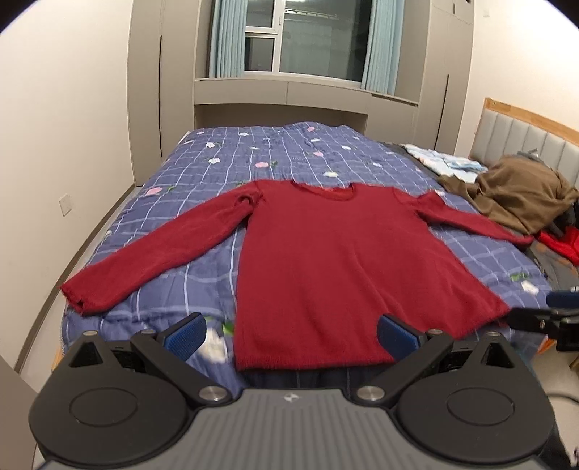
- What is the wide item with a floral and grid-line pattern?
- A bed cover
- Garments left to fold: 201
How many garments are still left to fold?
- 201 garments
- Camera-to-blue checked bed cover at column 202, row 162 range?
- 0.826 metres
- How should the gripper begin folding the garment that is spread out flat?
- Fold the sleeves inward first
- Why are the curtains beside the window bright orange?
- The curtains are not orange; they are a pale blue-green.
- From this vantage point, how far off is the brown garment at column 514, row 195?
- 0.728 metres
